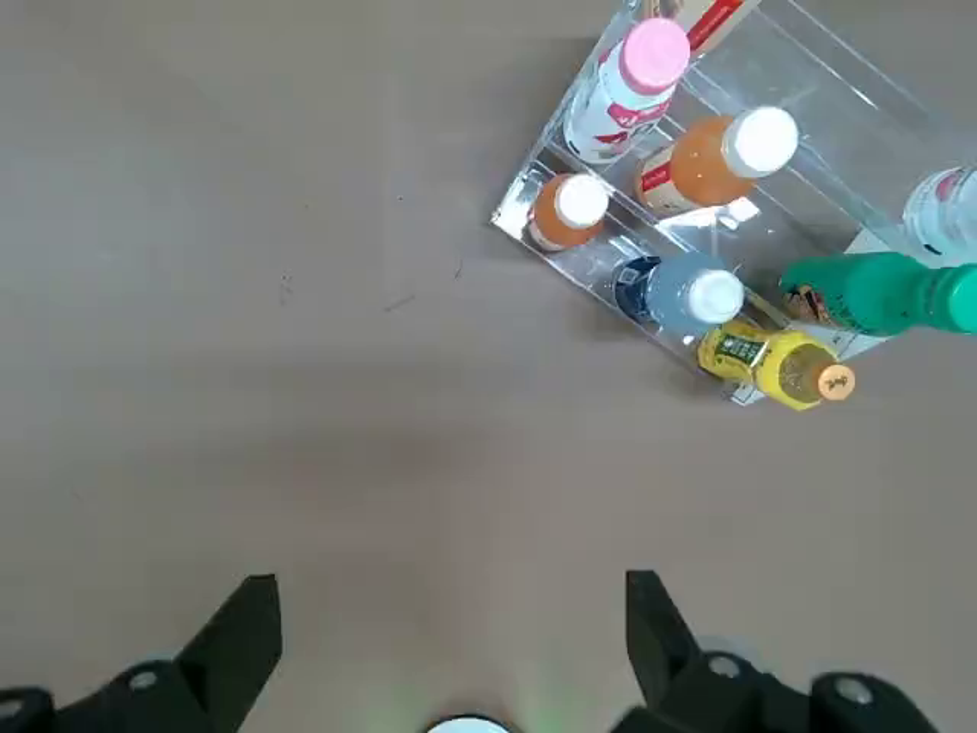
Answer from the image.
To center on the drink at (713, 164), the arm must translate right.
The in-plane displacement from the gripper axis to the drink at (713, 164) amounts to 15.3 cm to the right and 16.1 cm up.
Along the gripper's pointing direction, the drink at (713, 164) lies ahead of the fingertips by 24.9 cm.
